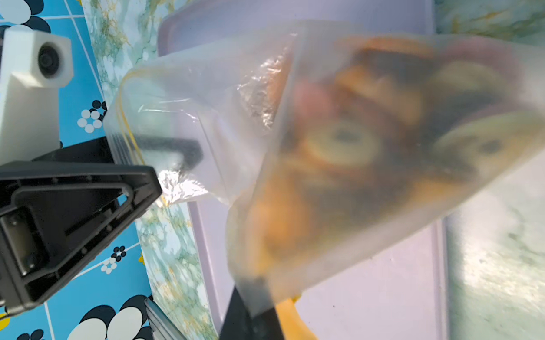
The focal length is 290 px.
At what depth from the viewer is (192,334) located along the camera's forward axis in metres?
0.51

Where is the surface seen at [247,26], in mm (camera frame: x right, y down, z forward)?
(-19, -103, 211)

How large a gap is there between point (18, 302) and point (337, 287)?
0.645 feet

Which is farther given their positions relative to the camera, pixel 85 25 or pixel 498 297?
pixel 85 25

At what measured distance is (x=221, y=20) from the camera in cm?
22.8

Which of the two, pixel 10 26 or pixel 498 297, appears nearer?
pixel 498 297

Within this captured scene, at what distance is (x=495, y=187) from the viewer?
0.484 ft

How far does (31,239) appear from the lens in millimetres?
142

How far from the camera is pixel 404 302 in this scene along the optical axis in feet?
0.65

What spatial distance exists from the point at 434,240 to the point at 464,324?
0.04 meters

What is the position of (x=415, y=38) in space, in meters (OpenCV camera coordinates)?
(0.061, -0.054, 0.128)

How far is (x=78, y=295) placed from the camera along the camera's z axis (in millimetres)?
594

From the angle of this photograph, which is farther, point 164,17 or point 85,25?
point 85,25

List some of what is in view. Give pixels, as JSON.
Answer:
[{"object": "ziploc bag", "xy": [372, 145]}]

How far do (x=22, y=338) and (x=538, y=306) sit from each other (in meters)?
0.74

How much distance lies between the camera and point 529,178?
0.454ft

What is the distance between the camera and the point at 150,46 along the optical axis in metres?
0.33

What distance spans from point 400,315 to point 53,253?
20.5cm
